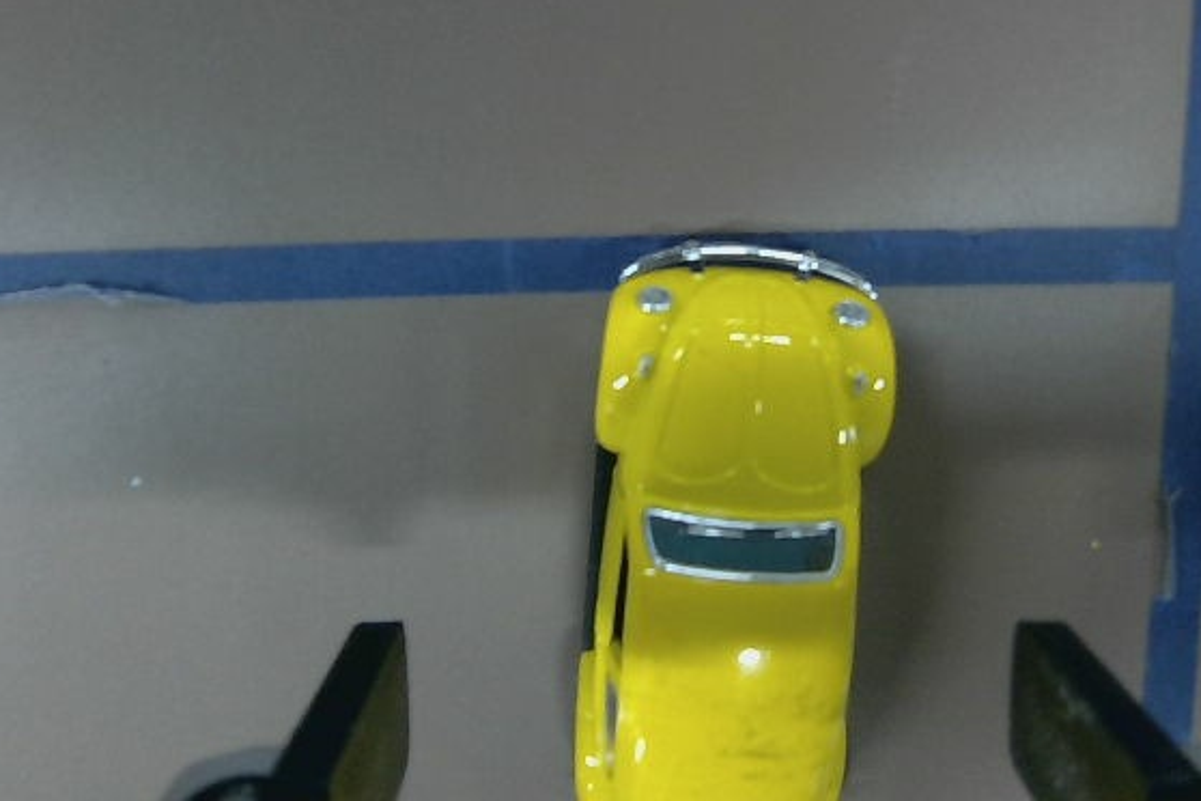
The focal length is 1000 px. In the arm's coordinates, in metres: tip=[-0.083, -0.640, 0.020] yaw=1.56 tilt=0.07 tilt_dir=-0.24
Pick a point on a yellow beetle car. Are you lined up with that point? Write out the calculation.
Yellow beetle car: at (745, 390)
Going straight down, the gripper lands at: (702, 645)
Offset right in the image ~ 0.007 m
Offset up in the image ~ 0.044 m
Image right, in the arm's axes = (cos(yaw), sin(yaw)) = (cos(1.56), sin(1.56)) = (0.011, 1.000)
Image up, in the arm's axes = (-sin(yaw), cos(yaw)) = (-1.000, 0.011)
Move = offset right * image right + offset up * image up = 0.007 * (0.011, 1.000) + 0.044 * (-1.000, 0.011) = (-0.044, 0.007) m
Goal = tip + move = (-0.083, -0.640) + (-0.044, 0.007) = (-0.127, -0.633) m
Distance to move = sqrt((-0.044)**2 + 0.007**2) = 0.045 m
Lined up (within 0.02 m)? 0.045 >= 0.02, so no
